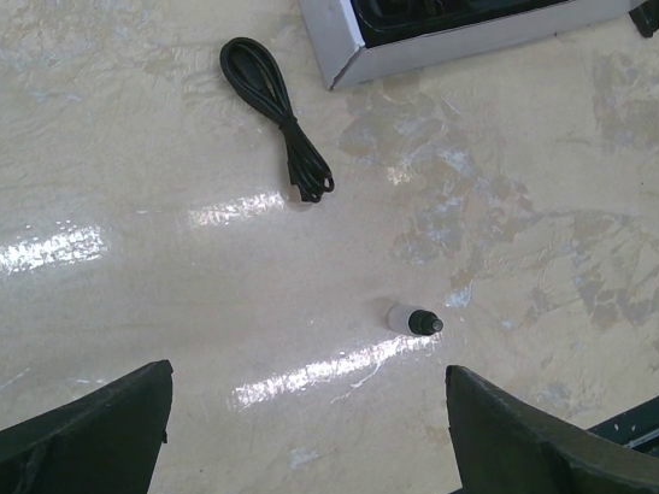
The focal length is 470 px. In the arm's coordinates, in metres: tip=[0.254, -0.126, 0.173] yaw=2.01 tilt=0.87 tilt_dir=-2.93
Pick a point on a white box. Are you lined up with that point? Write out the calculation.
White box: at (351, 63)
Spot straight below the gripper: (249, 330)
Gap right in the image ~ 0.053 m
Gap up in the image ~ 0.161 m
Image right, in the arm's axes = (cos(yaw), sin(yaw)) = (cos(2.01), sin(2.01)) = (-0.425, 0.905)
Image up, in the arm's axes = (-sin(yaw), cos(yaw)) = (-0.905, -0.425)
Move = gap right * image right + gap up * image up = 0.053 * (-0.425, 0.905) + 0.161 * (-0.905, -0.425) = (-0.168, -0.020) m
Goal = tip + move = (0.254, -0.126) + (-0.168, -0.020) = (0.086, -0.146) m
Distance to move = sqrt((-0.168)**2 + (-0.020)**2) = 0.169 m
Lined up (within 0.02 m)? 0.169 >= 0.02, so no
